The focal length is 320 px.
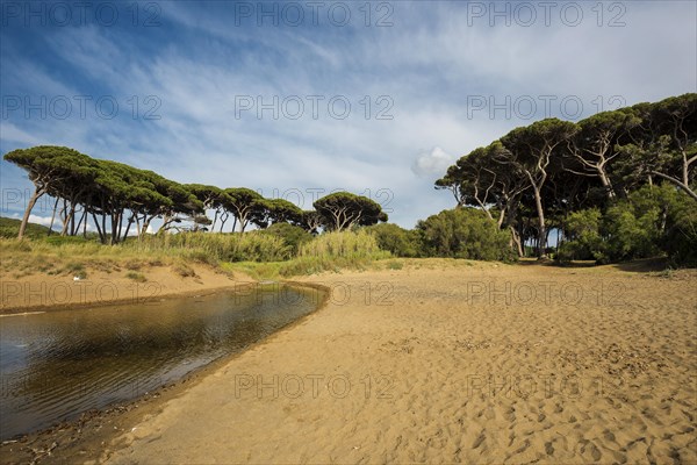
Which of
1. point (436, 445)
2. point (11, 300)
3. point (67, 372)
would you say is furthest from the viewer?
point (11, 300)

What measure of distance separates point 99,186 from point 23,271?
17125mm

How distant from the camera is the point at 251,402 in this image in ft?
13.4

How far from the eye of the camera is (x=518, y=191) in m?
27.9

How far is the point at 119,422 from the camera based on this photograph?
3607mm

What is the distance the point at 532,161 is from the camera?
25297mm

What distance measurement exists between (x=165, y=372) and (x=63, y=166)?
81.8 feet

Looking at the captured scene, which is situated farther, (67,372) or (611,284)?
(611,284)

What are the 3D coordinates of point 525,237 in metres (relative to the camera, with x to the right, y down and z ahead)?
(25.16, 0.74, 45.22)

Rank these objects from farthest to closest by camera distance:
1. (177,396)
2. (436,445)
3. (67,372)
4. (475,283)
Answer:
(475,283) > (67,372) > (177,396) > (436,445)

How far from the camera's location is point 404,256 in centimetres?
2717

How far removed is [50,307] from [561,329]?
13.9m

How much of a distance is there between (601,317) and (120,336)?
10.5 meters

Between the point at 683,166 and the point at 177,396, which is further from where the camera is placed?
the point at 683,166

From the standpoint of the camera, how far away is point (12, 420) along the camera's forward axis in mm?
3670

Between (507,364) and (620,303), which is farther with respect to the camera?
(620,303)

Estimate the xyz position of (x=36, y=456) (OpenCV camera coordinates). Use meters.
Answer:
(-2.96, 2.12, 3.02)

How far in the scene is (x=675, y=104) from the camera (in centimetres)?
1961

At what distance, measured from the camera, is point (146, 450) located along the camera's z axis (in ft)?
10.2

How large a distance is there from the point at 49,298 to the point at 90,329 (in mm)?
4747

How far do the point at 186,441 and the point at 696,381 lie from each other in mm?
5642

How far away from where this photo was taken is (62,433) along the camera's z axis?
11.2 feet

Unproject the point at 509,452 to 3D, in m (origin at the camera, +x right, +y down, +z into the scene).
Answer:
(1.41, 1.93, 2.80)
